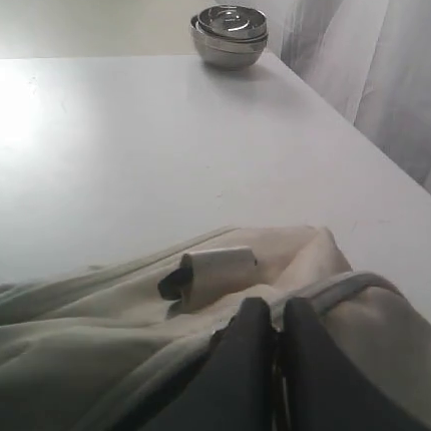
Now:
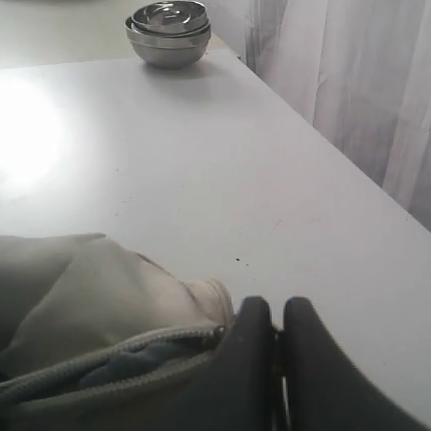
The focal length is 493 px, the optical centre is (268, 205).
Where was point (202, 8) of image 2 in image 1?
[263, 17]
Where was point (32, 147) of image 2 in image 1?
[123, 139]
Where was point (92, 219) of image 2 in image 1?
[196, 210]
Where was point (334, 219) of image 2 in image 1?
[399, 222]
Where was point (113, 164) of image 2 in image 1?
[200, 160]
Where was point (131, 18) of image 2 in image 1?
[197, 18]
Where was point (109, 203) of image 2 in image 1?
[207, 197]
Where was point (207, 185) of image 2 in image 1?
[286, 185]
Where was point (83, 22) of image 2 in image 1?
[129, 13]
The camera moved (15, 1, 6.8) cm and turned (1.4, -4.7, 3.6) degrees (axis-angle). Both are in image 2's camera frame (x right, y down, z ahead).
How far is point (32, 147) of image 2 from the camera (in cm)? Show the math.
Same point in image 1: (123, 139)
Lens distortion: small
Without the rotation = (123, 139) rotated by (-1.4, 4.7, -3.6) degrees = (163, 160)
Disparity in x = 163 - 32 = 131 px
Pixels from centre = 163 - 268 = -105 px
Depth = (focal length * move right - pixels from centre * move ahead) / disparity = (493 * 15 - (-105) * 6.8) / 131 = (7395 - (-714)) / 131 = 8109 / 131 = 61.9 cm
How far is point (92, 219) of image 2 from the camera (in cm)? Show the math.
Same point in image 1: (196, 210)
Lens distortion: small
Without the rotation = (196, 210) rotated by (-1.4, 4.7, -3.6) degrees = (238, 225)
Disparity in x = 238 - 92 = 146 px
Pixels from centre = 238 - 268 = -30 px
Depth = (focal length * move right - pixels from centre * move ahead) / disparity = (493 * 15 - (-30) * 6.8) / 146 = (7395 - (-204)) / 146 = 7599 / 146 = 52.0 cm
